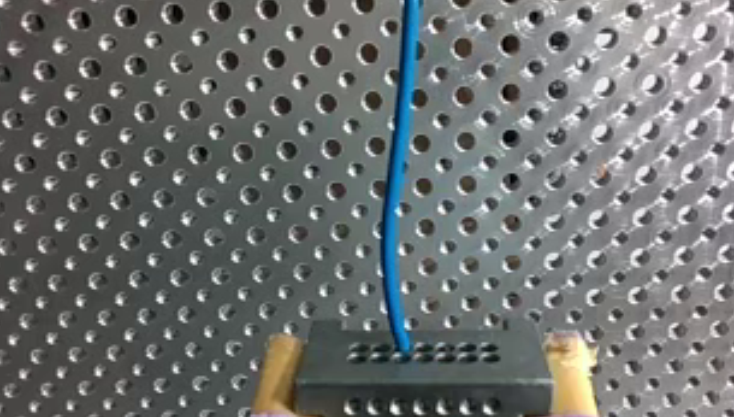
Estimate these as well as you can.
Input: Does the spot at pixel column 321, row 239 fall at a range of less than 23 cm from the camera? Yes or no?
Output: No
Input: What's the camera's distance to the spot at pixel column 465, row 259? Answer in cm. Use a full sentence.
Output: Seen from the camera, the spot at pixel column 465, row 259 lies at a depth of 34.4 cm.
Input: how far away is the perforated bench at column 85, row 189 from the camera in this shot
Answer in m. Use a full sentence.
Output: The depth of the perforated bench at column 85, row 189 is 0.343 m.
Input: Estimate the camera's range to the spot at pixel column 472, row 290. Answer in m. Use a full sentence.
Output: In camera coordinates, the spot at pixel column 472, row 290 has a depth of 0.343 m.
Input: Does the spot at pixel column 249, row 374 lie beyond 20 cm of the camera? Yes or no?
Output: Yes
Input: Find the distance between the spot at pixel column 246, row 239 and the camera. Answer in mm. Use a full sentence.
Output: Relative to the camera, the spot at pixel column 246, row 239 sits at a depth of 346 mm.
